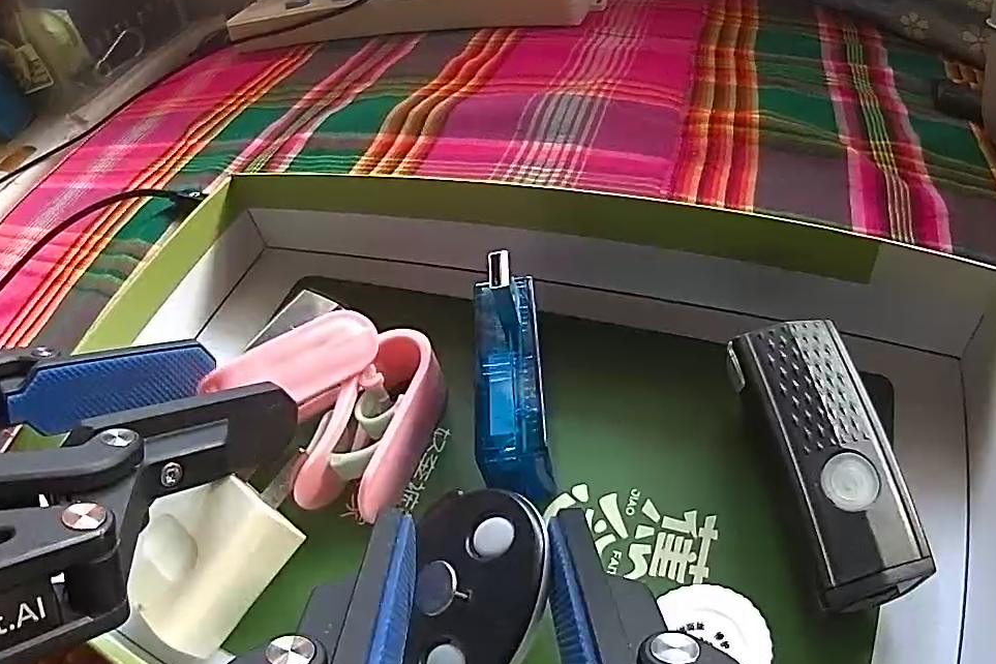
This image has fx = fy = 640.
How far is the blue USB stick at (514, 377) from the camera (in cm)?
14.5
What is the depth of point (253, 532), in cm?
12.8
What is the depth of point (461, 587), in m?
0.113
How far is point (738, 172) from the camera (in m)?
0.211
